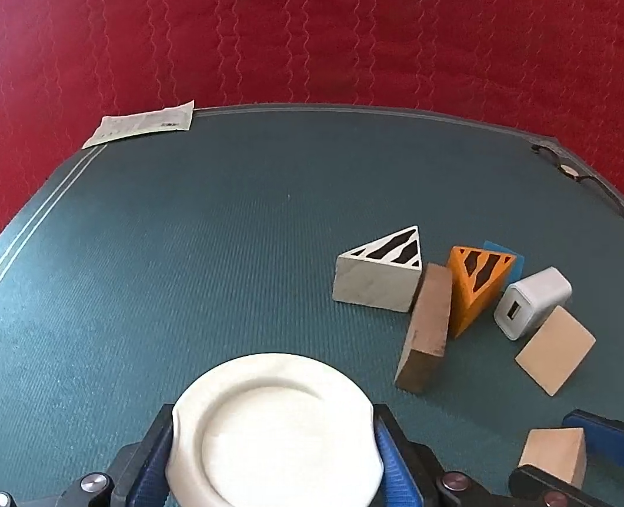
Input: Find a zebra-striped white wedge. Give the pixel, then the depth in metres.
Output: <379, 273>, 0.175 m
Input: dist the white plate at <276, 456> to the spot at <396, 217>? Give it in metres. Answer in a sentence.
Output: My estimate is 0.207 m.
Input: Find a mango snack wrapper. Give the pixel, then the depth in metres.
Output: I can't spot any mango snack wrapper.
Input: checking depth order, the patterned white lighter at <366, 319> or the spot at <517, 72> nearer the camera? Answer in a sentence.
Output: This image doesn't seem to have a patterned white lighter in it.
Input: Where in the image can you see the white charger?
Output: <532, 303>
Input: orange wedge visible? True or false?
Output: True
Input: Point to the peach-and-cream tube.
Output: There isn't a peach-and-cream tube in this view.
